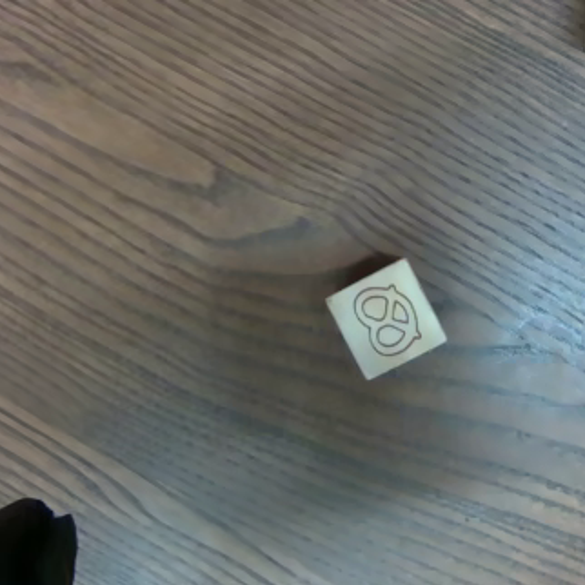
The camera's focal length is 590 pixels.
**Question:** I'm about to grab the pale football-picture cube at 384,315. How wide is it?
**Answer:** Maybe 1.2 in.

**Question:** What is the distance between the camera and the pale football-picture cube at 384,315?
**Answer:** About 7.5 in.

